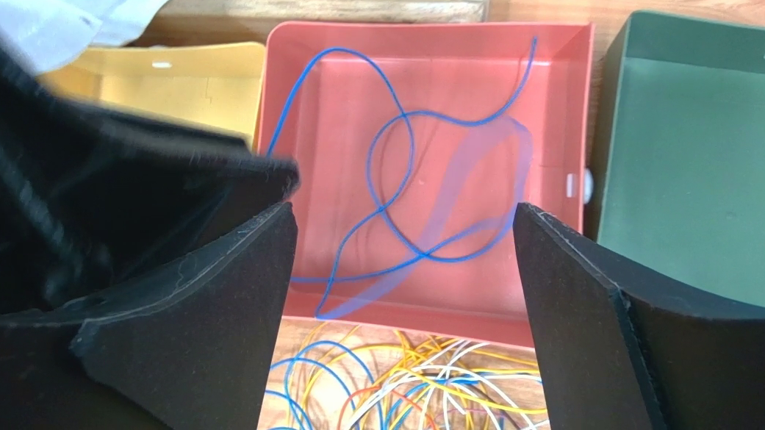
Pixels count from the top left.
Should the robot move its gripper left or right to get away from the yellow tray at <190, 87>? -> right
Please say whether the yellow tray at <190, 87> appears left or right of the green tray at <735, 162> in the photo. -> left
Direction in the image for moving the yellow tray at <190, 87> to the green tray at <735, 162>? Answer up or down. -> down
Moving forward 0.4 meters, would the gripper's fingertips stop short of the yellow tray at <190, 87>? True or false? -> false
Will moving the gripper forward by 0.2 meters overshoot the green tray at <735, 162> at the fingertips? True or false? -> true
